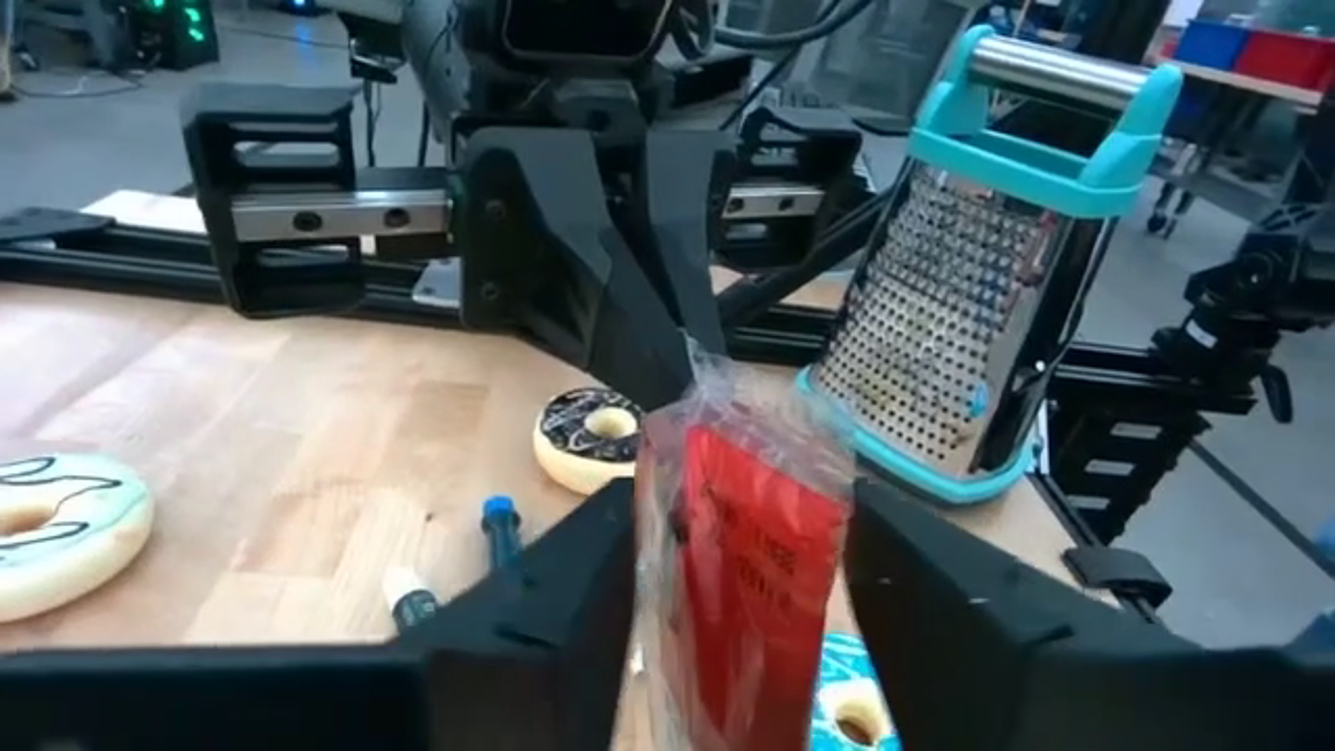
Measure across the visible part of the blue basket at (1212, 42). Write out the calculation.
Actual span ≈ 29.0 cm
Opposite edges: (1182, 38), (1241, 50)
Apparent span = √((1241 − 1182)² + (50 − 38)²) = 60 px
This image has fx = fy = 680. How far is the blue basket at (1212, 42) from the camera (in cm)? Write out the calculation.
Depth = focal length × actual span ÷ apparent span = 680 × 29.0 ÷ 60 = 328.7 cm
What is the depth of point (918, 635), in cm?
7.9
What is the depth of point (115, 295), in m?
0.464
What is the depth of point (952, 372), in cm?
39.6
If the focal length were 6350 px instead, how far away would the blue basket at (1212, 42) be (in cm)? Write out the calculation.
Depth = focal length × actual span ÷ apparent span = 6350 × 29.0 ÷ 60 = 3069.2 cm
